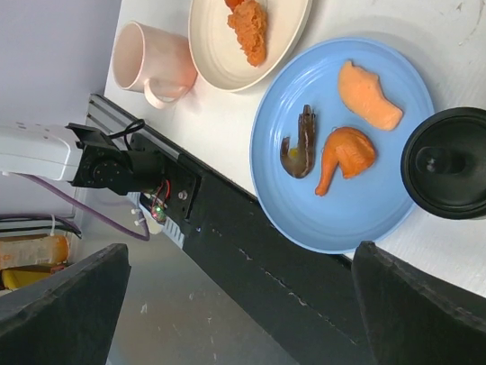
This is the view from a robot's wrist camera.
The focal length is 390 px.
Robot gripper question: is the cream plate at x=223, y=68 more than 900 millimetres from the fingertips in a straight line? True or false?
False.

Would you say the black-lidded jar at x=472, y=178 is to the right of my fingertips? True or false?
True.

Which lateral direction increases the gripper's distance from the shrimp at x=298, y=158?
Left.

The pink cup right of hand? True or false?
False.

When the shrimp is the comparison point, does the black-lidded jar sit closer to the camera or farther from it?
Closer.

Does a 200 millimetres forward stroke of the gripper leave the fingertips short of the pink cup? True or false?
True.

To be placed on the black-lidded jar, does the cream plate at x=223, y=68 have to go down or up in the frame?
Down.

